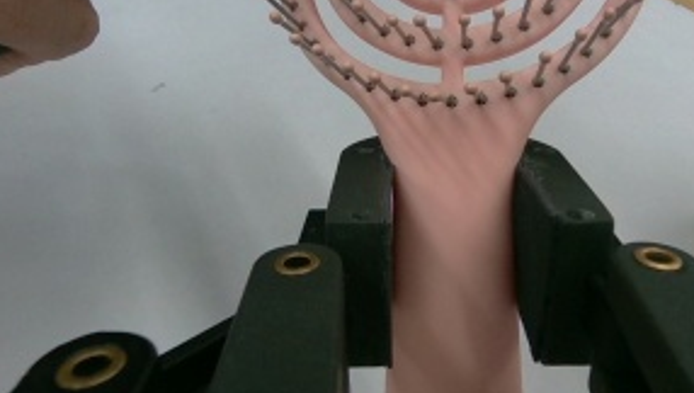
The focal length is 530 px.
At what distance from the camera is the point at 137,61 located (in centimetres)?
30.6

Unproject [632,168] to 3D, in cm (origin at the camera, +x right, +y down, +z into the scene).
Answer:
(13.7, -1.3, 23.9)

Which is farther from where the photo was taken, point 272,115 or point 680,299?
point 272,115

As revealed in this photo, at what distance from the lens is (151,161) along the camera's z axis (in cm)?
24.7

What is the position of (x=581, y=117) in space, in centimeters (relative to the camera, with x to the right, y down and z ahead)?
(12.5, -4.2, 26.9)

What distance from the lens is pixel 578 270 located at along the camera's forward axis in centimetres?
7.8

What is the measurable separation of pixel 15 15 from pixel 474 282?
0.122 m

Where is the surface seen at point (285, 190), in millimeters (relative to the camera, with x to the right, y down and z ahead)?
(-26, -3, 232)

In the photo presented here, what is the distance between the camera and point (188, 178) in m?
0.239

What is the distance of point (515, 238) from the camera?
0.312 feet

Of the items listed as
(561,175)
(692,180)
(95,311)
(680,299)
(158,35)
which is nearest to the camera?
(680,299)

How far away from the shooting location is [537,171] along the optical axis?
9.3 cm

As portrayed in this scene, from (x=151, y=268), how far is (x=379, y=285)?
147 millimetres

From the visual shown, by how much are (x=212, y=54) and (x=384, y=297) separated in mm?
265

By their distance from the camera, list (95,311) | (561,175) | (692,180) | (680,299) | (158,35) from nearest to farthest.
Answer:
(680,299) → (561,175) → (95,311) → (692,180) → (158,35)

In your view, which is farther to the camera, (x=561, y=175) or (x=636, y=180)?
(x=636, y=180)

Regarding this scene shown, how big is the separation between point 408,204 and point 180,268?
5.20 inches

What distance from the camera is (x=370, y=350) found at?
8.2 centimetres

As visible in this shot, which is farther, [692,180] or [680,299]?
[692,180]

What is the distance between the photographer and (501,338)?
93mm

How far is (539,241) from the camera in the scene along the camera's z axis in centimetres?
8.3

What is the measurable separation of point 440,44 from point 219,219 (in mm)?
149

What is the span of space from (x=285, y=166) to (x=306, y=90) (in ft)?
0.201
